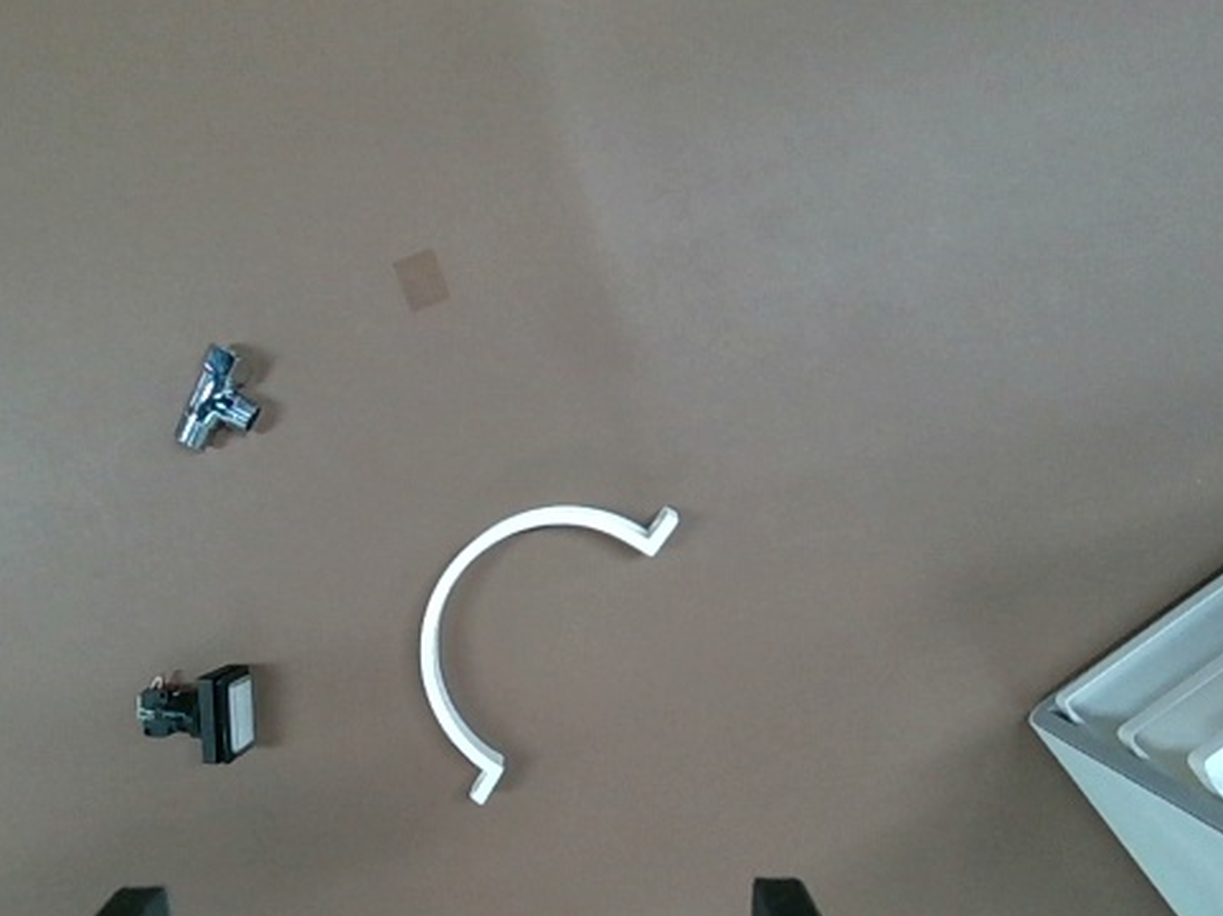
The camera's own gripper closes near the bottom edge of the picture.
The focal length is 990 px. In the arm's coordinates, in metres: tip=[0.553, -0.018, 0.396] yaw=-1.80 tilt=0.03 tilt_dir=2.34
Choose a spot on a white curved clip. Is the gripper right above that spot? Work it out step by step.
White curved clip: pixel (546, 518)
Going straight down, the gripper lands at: (523, 558)
Error right in the picture ≈ 0.013 m
Error up in the picture ≈ 0.024 m
Picture right, in the arm's axes = (cos(yaw), sin(yaw)) = (cos(-1.80), sin(-1.80)) = (-0.227, -0.974)
Picture up, in the arm's axes = (-sin(yaw), cos(yaw)) = (0.974, -0.227)
Move = error right × picture right + error up × picture up = 0.013 × (-0.227, -0.974) + 0.024 × (0.974, -0.227) = (0.020, -0.018) m
New position = tip + move = (0.553, -0.018) + (0.020, -0.018) = (0.573, -0.036) m
Distance to move = √(0.020² + (-0.018)²) = 0.027 m
Lined up (within 0.02 m)? 0.027 ≥ 0.02, so no
